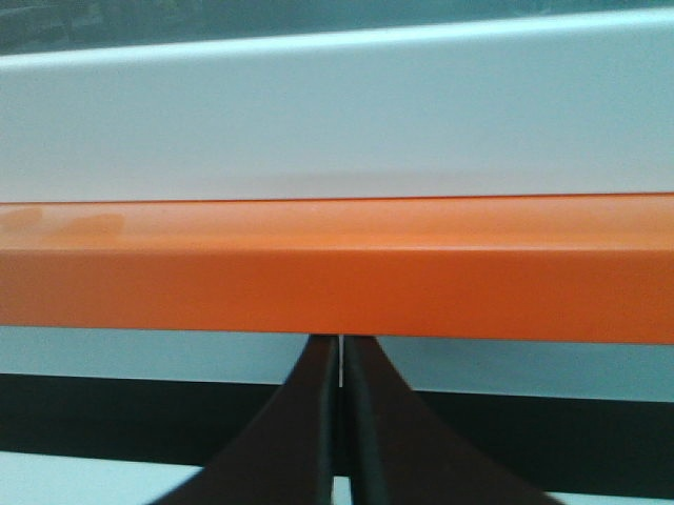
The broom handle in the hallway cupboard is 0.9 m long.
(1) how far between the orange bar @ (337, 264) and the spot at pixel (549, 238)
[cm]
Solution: I'd say 4.3 centimeters.
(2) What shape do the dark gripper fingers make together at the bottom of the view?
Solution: A triangle, pointing upward
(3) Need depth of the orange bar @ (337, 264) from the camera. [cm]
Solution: Its depth is about 10.8 centimeters.
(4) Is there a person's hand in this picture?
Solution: No
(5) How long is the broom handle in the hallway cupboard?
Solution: 0.9 m
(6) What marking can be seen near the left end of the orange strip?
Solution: Faint darker smudges
